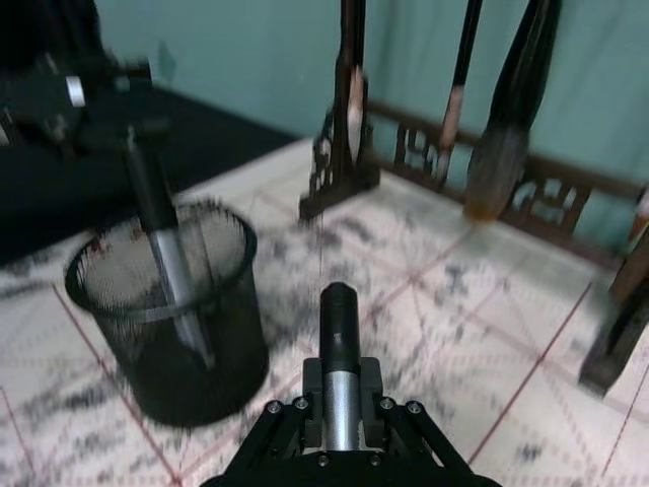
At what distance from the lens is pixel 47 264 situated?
28.3 cm

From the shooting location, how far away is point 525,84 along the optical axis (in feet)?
0.722

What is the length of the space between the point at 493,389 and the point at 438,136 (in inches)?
7.07

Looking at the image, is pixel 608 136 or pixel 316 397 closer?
pixel 316 397

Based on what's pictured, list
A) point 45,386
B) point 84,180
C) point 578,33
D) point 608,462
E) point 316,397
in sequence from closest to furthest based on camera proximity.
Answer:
1. point 316,397
2. point 608,462
3. point 45,386
4. point 578,33
5. point 84,180

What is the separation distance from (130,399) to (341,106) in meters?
0.259

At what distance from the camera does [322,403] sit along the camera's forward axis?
152 millimetres

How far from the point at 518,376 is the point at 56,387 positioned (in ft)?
0.813

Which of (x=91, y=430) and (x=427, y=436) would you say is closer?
(x=427, y=436)

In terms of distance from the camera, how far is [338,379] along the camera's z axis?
0.153 metres

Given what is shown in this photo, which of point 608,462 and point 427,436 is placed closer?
point 427,436

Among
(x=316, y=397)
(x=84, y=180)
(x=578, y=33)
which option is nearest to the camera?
(x=316, y=397)

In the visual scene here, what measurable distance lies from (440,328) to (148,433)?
167mm

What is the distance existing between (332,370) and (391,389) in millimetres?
69

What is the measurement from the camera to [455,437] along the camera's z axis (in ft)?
0.624

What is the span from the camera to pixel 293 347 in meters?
0.232

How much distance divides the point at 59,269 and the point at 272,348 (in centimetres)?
16.8

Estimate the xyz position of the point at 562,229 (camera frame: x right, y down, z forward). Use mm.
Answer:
(169, -10, 278)

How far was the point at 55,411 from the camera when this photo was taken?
20.3 centimetres

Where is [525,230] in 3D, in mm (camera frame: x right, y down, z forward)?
(150, -10, 292)

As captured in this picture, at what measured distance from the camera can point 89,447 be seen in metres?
0.189

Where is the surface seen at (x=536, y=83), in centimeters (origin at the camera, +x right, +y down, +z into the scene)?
(11.9, -8.9, 21.9)

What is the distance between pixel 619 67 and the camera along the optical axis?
0.289 metres
